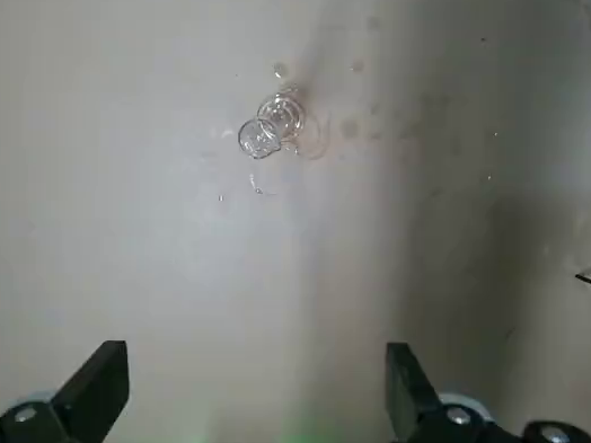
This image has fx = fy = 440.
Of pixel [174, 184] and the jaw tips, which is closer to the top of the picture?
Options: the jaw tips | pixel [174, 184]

pixel [174, 184]

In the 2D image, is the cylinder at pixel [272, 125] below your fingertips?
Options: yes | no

no

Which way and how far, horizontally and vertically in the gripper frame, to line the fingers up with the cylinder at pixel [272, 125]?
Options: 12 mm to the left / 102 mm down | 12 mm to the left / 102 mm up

12 mm to the left / 102 mm up

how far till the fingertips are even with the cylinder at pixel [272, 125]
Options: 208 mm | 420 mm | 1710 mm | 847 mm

420 mm

